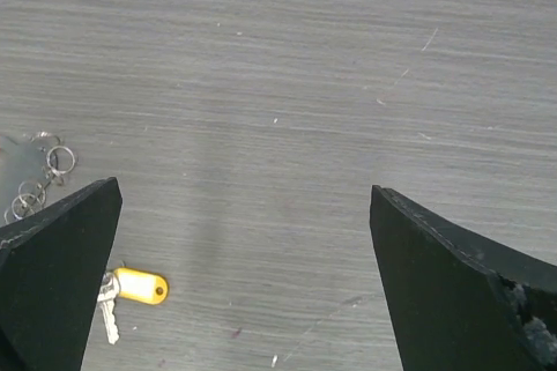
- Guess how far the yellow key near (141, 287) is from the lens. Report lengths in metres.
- roughly 0.352 m
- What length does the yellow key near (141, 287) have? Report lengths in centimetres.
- roughly 3.9 cm
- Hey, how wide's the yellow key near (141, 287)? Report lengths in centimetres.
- roughly 2.2 cm
